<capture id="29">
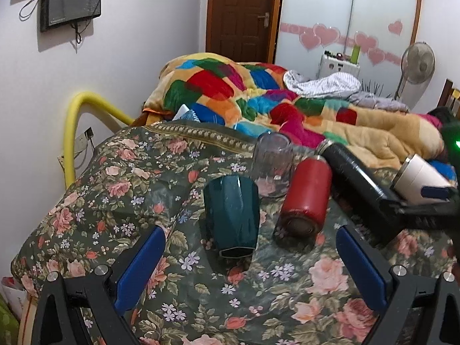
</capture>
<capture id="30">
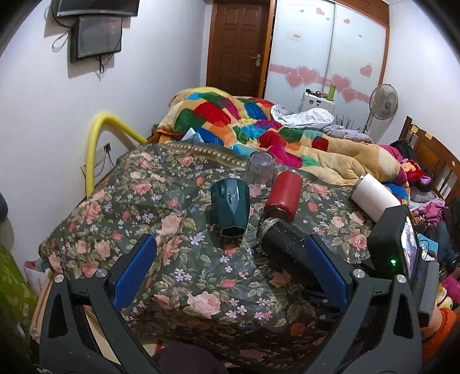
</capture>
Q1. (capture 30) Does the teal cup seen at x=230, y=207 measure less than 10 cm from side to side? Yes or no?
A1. Yes

